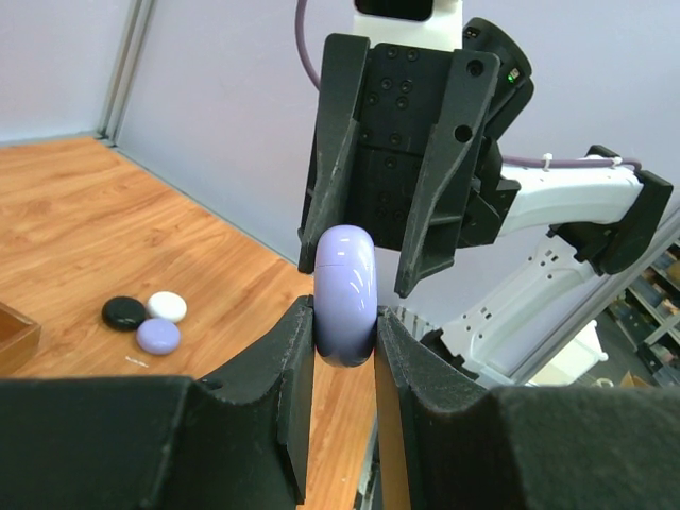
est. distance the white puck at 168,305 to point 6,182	31.5 cm
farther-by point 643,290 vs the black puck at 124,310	400.9 cm
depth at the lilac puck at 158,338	48.5 cm
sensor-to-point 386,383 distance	9.4 cm
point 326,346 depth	12.6 cm
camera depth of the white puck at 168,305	53.1 cm
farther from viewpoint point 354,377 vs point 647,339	Point 647,339
